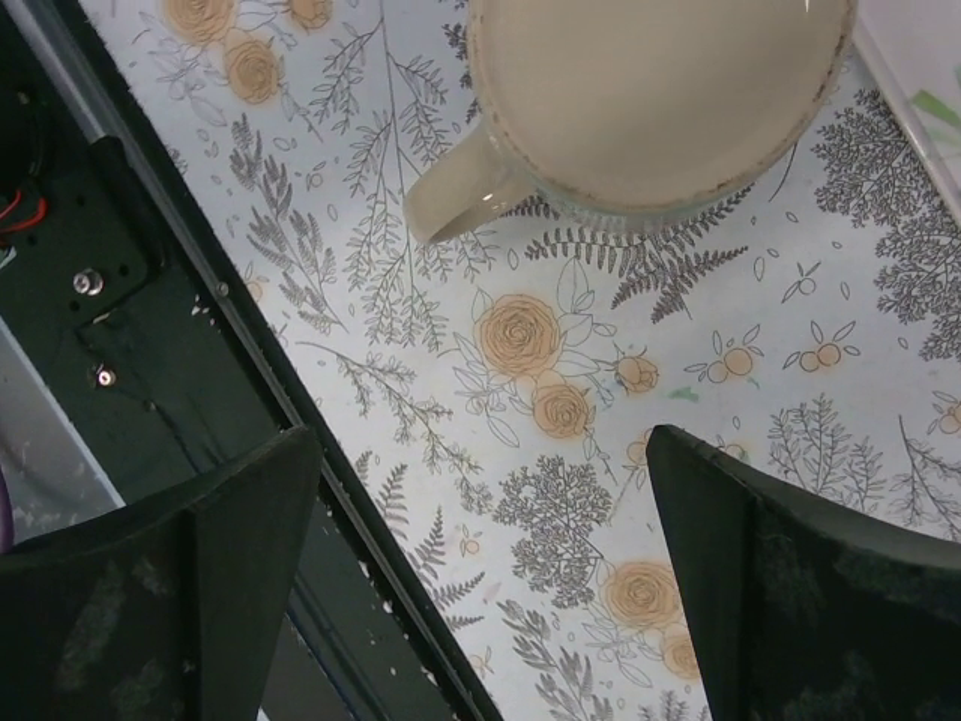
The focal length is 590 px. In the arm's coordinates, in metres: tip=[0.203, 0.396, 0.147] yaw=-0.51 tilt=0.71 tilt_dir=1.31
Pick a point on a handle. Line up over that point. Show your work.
Handle: pixel (469, 188)
Spot straight below the gripper: (543, 355)
Gap right in the picture: about -0.013 m
Gap up in the picture: about 0.067 m
Picture right, in the arm's axes = (cos(yaw), sin(yaw)) = (cos(-0.51), sin(-0.51)) = (0.873, -0.488)
Picture up, in the arm's axes = (-sin(yaw), cos(yaw)) = (0.488, 0.873)
Move = gap right * picture right + gap up * picture up = -0.013 * (0.873, -0.488) + 0.067 * (0.488, 0.873) = (0.021, 0.065) m
Goal = tip + move = (0.203, 0.396) + (0.021, 0.065) = (0.224, 0.461) m
Distance to move = sqrt(0.021^2 + 0.065^2) = 0.068 m
Lined up before the move (within 0.02 m)? 0.068 >= 0.02, so no
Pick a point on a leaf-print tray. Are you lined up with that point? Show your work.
Leaf-print tray: pixel (906, 41)
Spot straight below the gripper: (543, 355)
Gap right in the picture: about 0.134 m
Gap up in the picture: about 0.123 m
Picture right, in the arm's axes = (cos(yaw), sin(yaw)) = (cos(-0.51), sin(-0.51)) = (0.873, -0.488)
Picture up, in the arm's axes = (-sin(yaw), cos(yaw)) = (0.488, 0.873)
Move = gap right * picture right + gap up * picture up = 0.134 * (0.873, -0.488) + 0.123 * (0.488, 0.873) = (0.177, 0.042) m
Goal = tip + move = (0.203, 0.396) + (0.177, 0.042) = (0.380, 0.438) m
Distance to move = sqrt(0.177^2 + 0.042^2) = 0.182 m
Lined up (within 0.02 m)? 0.182 >= 0.02, so no
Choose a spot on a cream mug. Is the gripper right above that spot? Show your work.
Cream mug: pixel (635, 111)
Spot straight below the gripper: (543, 355)
Gap right in the picture: about 0.035 m
Gap up in the picture: about 0.075 m
Picture right, in the arm's axes = (cos(yaw), sin(yaw)) = (cos(-0.51), sin(-0.51)) = (0.873, -0.488)
Picture up, in the arm's axes = (-sin(yaw), cos(yaw)) = (0.488, 0.873)
Move = gap right * picture right + gap up * picture up = 0.035 * (0.873, -0.488) + 0.075 * (0.488, 0.873) = (0.067, 0.048) m
Goal = tip + move = (0.203, 0.396) + (0.067, 0.048) = (0.270, 0.444) m
Distance to move = sqrt(0.067^2 + 0.048^2) = 0.082 m
Lined up (within 0.02 m)? 0.082 >= 0.02, so no
